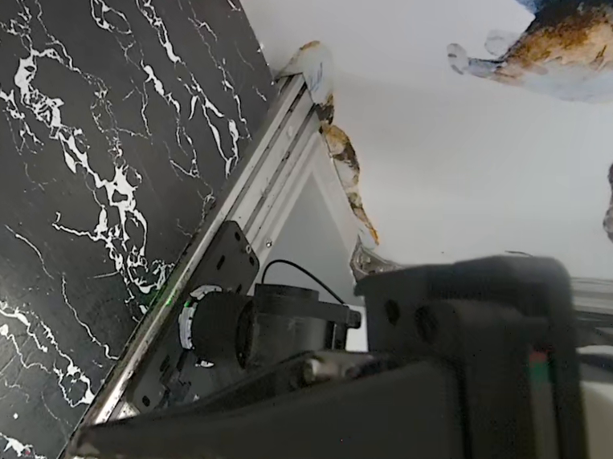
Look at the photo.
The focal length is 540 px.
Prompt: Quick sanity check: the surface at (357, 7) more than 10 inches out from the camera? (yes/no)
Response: yes

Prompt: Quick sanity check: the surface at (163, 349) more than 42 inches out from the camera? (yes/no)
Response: no

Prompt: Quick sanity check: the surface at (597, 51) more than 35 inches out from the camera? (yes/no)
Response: no

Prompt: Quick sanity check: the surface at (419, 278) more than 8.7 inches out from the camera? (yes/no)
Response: no

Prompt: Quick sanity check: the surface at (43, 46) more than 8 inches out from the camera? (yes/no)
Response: yes

